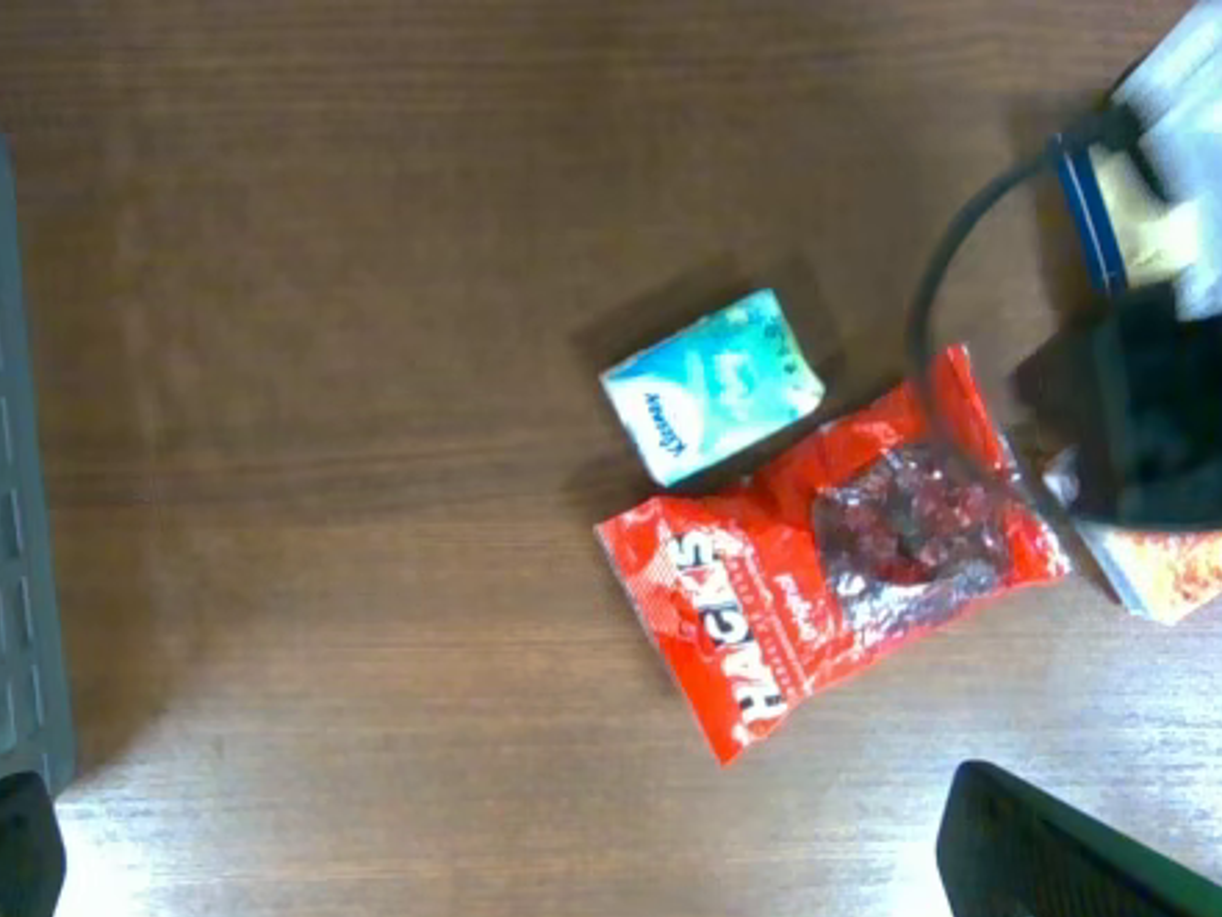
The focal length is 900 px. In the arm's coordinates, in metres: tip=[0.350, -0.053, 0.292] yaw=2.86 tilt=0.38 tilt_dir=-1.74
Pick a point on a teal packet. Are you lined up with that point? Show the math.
Teal packet: pixel (716, 389)
Going straight down, the gripper lands at: (537, 522)
Gap right in the image ≈ 0.071 m
Gap up in the image ≈ 0.057 m
Image right, in the arm's axes = (cos(yaw), sin(yaw)) = (cos(2.86), sin(2.86)) = (-0.961, 0.278)
Image up, in the arm's axes = (-sin(yaw), cos(yaw)) = (-0.278, -0.961)
Move = gap right * image right + gap up * image up = 0.071 * (-0.961, 0.278) + 0.057 * (-0.278, -0.961) = (-0.084, -0.035) m
Target = tip + move = (0.350, -0.053) + (-0.084, -0.035) = (0.266, -0.088) m
Distance to move = sqrt((-0.084)^2 + (-0.035)^2) = 0.091 m
Lined up (within 0.02 m)? 0.091 >= 0.02, so no
